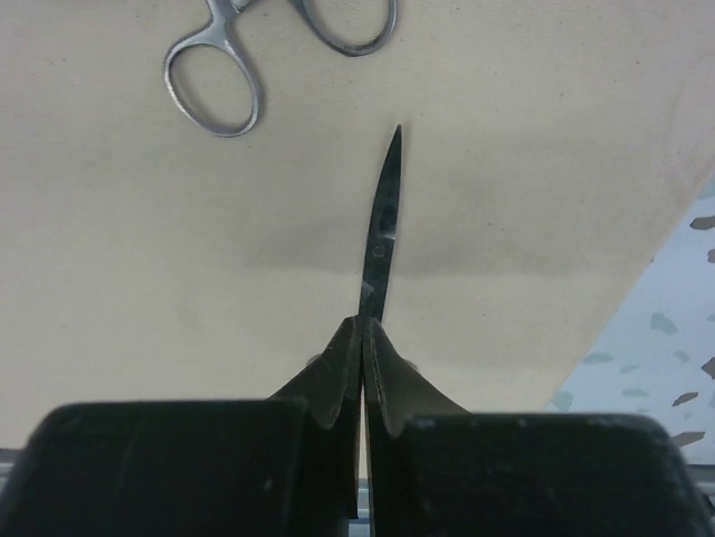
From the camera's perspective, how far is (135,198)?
149 millimetres

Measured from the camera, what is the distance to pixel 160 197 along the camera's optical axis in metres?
0.149

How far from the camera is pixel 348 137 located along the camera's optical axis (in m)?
0.135

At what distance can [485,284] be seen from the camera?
172 mm

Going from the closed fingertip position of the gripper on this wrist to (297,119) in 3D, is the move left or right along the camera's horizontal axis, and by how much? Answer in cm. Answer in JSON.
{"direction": "left", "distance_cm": 1.9}

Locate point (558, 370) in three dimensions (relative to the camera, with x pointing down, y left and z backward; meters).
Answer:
(0.045, -0.090, -0.205)

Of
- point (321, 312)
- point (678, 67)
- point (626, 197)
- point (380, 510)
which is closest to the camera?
point (380, 510)

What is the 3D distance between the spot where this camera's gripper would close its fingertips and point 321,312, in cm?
3.7

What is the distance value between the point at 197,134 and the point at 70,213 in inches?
2.33

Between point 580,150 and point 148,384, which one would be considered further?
point 148,384

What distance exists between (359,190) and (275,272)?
0.048m

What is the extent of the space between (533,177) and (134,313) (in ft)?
0.541

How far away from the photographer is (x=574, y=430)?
0.107ft

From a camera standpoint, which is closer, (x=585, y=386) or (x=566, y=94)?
(x=566, y=94)

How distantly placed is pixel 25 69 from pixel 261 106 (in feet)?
0.220

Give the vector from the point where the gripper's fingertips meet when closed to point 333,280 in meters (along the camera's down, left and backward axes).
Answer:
(-0.016, 0.011, -0.022)

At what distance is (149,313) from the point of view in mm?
184

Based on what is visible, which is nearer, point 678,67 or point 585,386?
point 678,67

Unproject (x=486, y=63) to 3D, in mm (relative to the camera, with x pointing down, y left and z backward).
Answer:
(-59, -33, -121)

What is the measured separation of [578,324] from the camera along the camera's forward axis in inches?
7.30

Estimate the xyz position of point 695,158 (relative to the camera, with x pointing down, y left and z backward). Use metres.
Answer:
(-0.037, -0.105, -0.138)

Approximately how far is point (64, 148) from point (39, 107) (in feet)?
0.042

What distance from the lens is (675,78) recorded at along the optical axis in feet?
0.405

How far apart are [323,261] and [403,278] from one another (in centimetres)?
3.1

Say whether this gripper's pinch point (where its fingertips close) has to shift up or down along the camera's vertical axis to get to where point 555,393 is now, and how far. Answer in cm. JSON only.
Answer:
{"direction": "down", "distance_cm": 4.0}

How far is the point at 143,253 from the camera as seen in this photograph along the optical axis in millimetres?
164

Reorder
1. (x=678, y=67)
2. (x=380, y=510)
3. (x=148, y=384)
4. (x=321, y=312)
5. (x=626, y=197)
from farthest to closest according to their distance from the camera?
1. (x=148, y=384)
2. (x=321, y=312)
3. (x=626, y=197)
4. (x=678, y=67)
5. (x=380, y=510)
